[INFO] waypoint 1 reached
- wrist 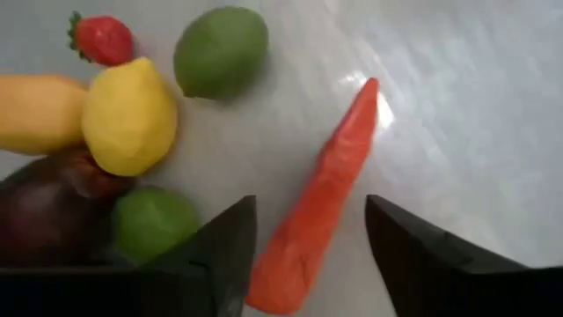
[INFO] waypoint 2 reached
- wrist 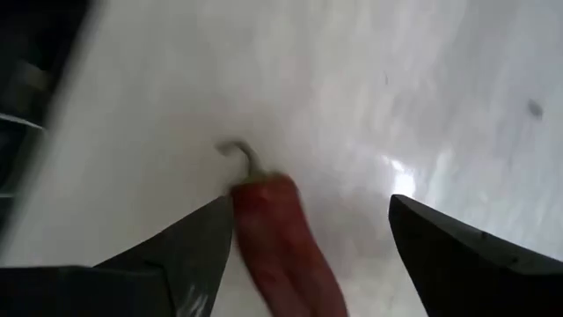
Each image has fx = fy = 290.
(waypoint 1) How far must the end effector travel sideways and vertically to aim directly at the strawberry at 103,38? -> Slide 123 mm to the left and 65 mm up.
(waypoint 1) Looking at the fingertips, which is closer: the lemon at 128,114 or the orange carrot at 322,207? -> I'd say the orange carrot.
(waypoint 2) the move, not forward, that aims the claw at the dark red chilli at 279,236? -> Shift 13 mm to the left and 22 mm down.
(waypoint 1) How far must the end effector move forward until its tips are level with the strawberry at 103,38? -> 93 mm.
